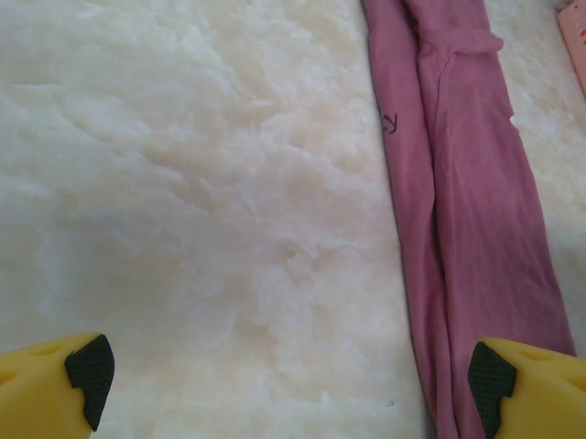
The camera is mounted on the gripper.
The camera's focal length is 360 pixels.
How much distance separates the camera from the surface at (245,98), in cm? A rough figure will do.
25 cm.
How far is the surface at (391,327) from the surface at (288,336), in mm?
73 mm.
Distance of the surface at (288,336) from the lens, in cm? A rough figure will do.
20 cm.
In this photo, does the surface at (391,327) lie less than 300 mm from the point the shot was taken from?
Yep.
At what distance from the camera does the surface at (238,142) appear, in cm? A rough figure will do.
23 cm.
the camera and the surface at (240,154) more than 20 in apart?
Nope.
